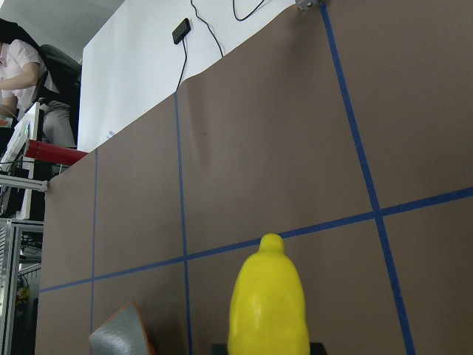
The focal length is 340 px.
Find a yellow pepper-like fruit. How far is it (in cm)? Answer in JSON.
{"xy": [268, 325], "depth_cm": 14.1}
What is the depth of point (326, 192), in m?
0.512
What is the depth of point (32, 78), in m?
2.250
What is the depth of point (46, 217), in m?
1.280
